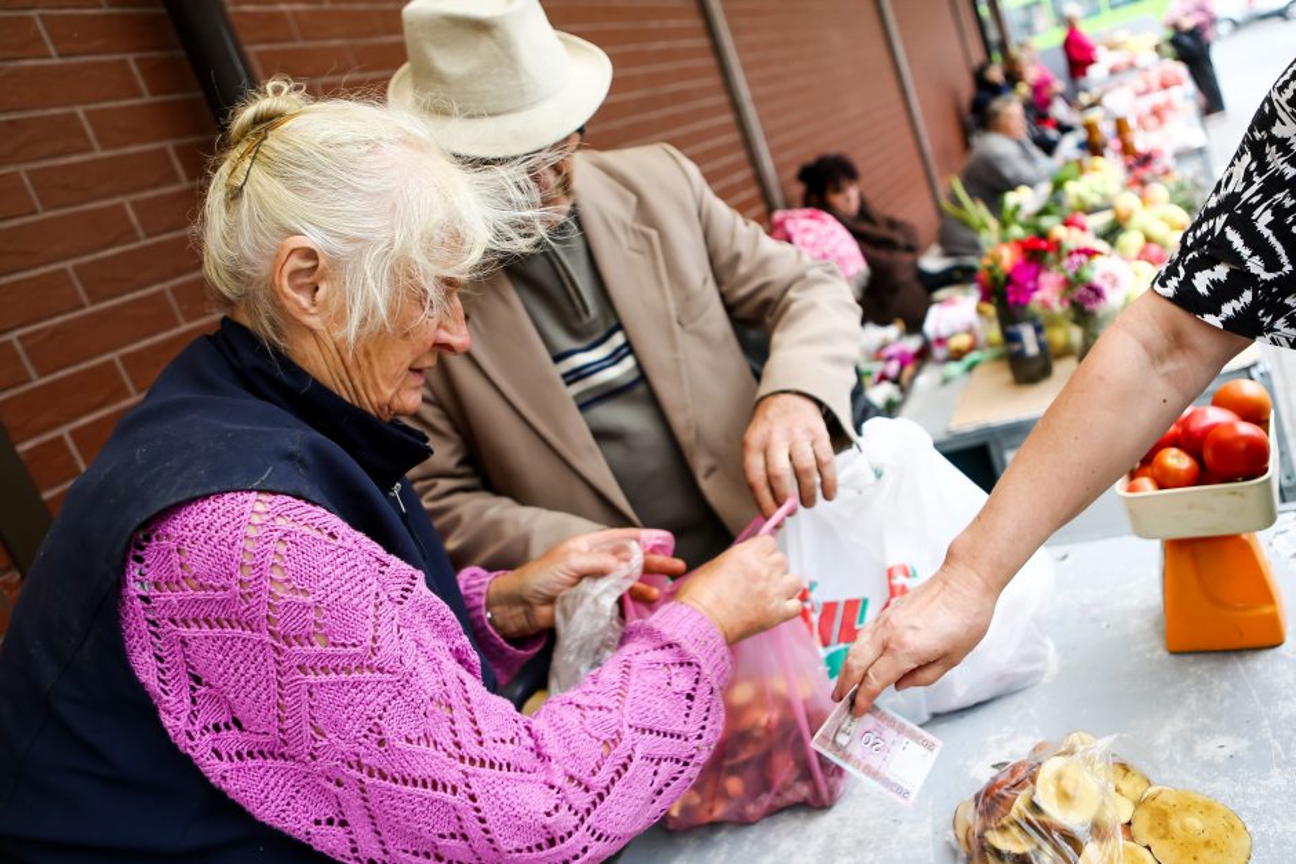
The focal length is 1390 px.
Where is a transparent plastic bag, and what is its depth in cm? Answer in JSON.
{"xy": [761, 726], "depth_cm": 156.3}
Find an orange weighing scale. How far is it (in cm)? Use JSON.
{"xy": [1213, 560], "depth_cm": 154.6}
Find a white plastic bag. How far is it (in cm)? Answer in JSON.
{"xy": [906, 553], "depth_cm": 166.4}
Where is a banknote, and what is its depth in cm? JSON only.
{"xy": [878, 748], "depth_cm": 143.0}
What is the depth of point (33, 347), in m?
1.95
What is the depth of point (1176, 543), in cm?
158.7
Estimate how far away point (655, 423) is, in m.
2.02
